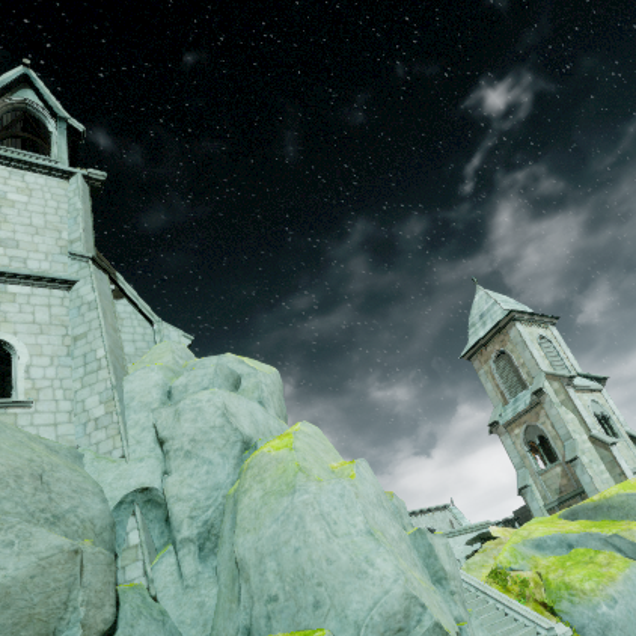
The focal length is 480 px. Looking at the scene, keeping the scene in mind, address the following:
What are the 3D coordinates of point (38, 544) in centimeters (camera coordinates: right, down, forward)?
(-414, 345, 740)

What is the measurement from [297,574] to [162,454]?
5.69 metres

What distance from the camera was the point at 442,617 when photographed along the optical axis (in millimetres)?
7235

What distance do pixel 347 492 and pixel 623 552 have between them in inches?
615

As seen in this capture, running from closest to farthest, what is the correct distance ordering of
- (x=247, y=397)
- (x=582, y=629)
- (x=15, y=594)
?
(x=15, y=594) → (x=247, y=397) → (x=582, y=629)

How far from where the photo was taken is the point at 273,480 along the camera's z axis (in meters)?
8.69

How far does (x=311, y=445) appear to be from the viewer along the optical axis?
10014 mm

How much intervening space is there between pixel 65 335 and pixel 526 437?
27.3m

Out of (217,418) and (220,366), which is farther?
(220,366)

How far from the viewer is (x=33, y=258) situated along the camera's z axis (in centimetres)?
1598

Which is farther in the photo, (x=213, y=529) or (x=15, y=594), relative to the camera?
(x=213, y=529)

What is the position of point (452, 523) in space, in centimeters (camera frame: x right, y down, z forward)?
(1346, 2060, 4465)

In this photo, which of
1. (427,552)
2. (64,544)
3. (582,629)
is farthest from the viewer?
(582,629)

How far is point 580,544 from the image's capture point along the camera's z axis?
17.8 metres

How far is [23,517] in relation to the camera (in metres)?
8.73

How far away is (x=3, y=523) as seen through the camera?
7097mm

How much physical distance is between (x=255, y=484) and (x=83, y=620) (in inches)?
133

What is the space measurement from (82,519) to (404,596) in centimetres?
679

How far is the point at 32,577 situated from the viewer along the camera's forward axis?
7123mm

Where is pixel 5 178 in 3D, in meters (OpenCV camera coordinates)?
(-9.96, -4.31, 17.61)

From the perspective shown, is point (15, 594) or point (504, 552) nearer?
point (15, 594)

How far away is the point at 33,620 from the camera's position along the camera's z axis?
7.07 meters

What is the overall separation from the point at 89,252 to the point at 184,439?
8.37m
